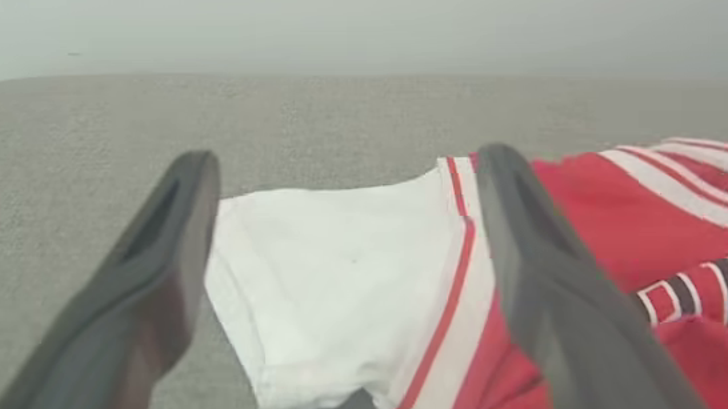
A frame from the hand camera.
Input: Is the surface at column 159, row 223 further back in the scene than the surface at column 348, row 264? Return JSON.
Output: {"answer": false}
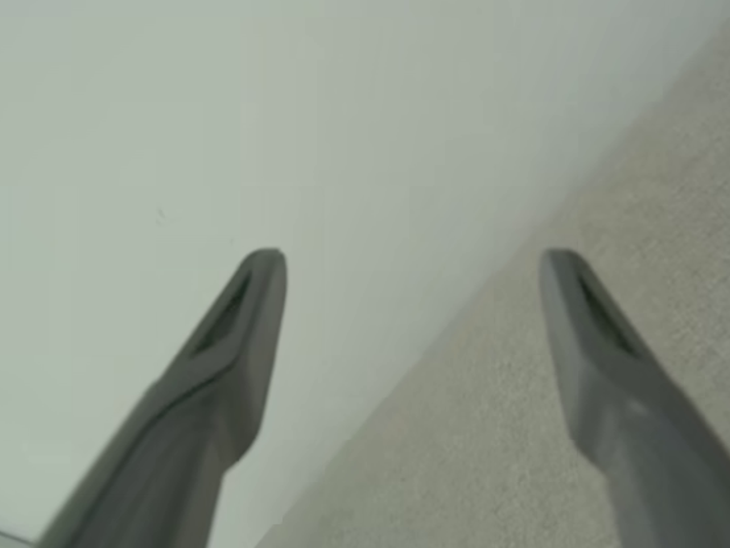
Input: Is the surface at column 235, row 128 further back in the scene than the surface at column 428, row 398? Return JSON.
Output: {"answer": true}
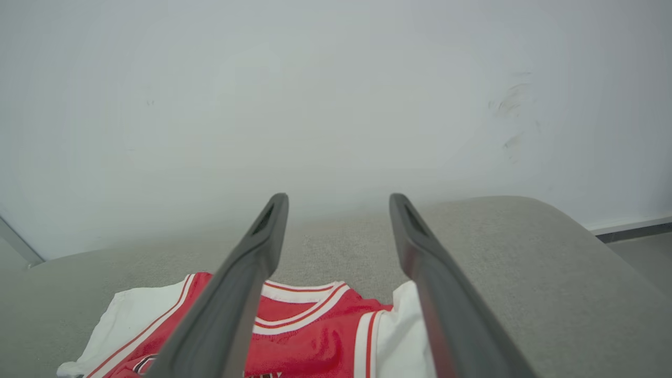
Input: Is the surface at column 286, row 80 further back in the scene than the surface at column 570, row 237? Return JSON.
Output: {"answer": true}
